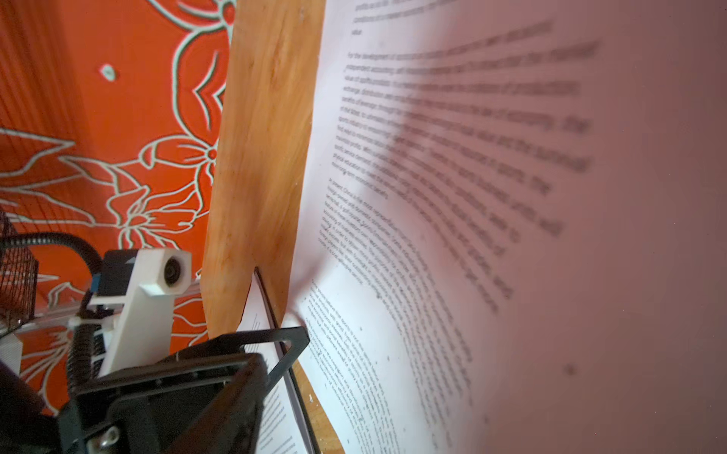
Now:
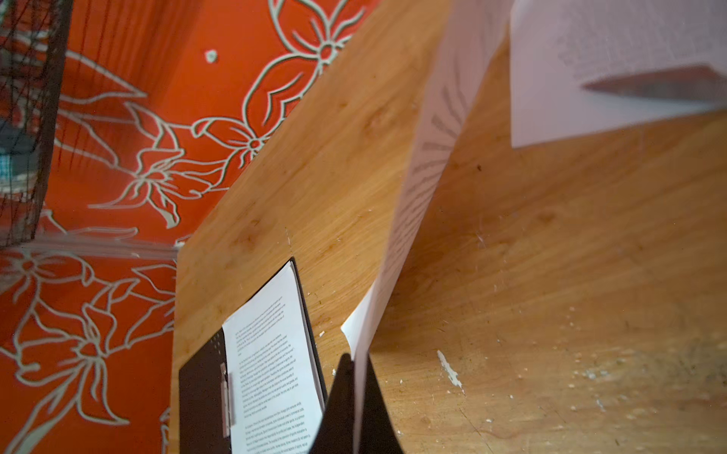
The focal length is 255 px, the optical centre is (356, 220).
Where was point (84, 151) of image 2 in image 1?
[57, 220]
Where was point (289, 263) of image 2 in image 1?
[255, 273]
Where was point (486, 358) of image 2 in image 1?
hidden
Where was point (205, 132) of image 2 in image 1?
[155, 159]
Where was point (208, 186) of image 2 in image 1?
[193, 213]
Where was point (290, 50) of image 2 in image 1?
[188, 29]
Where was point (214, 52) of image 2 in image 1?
[108, 67]
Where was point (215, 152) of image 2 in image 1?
[178, 176]
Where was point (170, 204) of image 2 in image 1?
[168, 242]
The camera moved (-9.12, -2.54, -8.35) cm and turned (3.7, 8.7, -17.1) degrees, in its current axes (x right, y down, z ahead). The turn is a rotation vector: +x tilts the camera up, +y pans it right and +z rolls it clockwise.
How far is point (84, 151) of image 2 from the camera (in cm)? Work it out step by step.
In image 1: (57, 220)
Lens distortion: small
With the camera's turn undone = (57, 220) rotated by (-3.7, -8.7, 17.1) degrees = (-36, 125)
Parallax in x = -36 − 84 = -120 px
Pixels from centre = -36 − 356 = -392 px
Depth = (focal length × move right − pixels from centre × move ahead) / parallax = (255 × (-9.12) − (-392) × (-8.35)) / (-120) = (-2325.6 − 3273.2) / (-120) = -5598.8 / (-120) = 46.7 cm
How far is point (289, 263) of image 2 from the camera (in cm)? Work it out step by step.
In image 1: (255, 273)
Lens distortion: small
With the camera's turn undone = (255, 273) rotated by (-3.7, -8.7, 17.1) degrees = (191, 254)
Parallax in x = 191 − 289 = -98 px
Pixels from centre = 191 − 356 = -165 px
Depth = (focal length × move right − pixels from centre × move ahead) / parallax = (255 × (-9.12) − (-165) × (-8.35)) / (-98) = (-2325.6 − 1377.75) / (-98) = -3703.35 / (-98) = 37.8 cm
